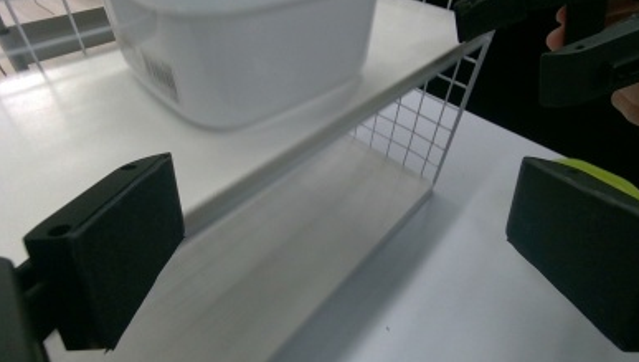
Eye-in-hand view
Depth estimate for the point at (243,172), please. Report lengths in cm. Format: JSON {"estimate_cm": 16.3}
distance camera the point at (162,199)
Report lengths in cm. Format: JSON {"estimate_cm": 7.9}
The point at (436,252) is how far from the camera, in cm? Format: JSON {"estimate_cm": 37.3}
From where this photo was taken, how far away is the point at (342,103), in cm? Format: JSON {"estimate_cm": 20.5}
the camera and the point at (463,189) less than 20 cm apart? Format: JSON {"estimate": false}
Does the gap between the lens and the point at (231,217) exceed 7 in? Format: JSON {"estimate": true}
